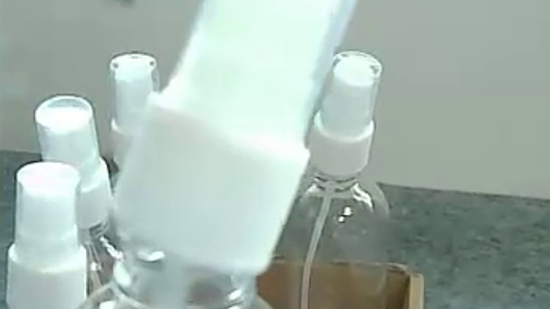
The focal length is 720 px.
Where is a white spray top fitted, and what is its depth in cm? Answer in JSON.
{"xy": [47, 263], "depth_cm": 19.6}
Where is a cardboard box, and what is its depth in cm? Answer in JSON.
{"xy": [341, 295], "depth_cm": 31.7}
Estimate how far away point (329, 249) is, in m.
0.290
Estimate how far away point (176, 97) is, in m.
0.092
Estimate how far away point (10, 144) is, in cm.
56.3
